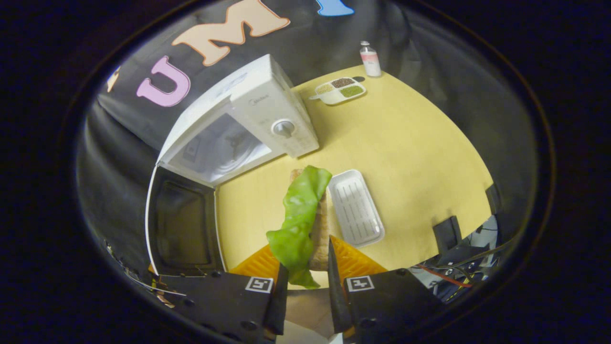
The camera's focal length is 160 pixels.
camera proximity the microwave oven seen at (238, 129) vs the worktop seen at (420, 143)	worktop
camera proximity the spot at pixel (177, 166) vs the spot at pixel (404, 190)	spot at pixel (404, 190)
camera proximity the spot at pixel (410, 81) vs the spot at pixel (423, 166)	spot at pixel (423, 166)
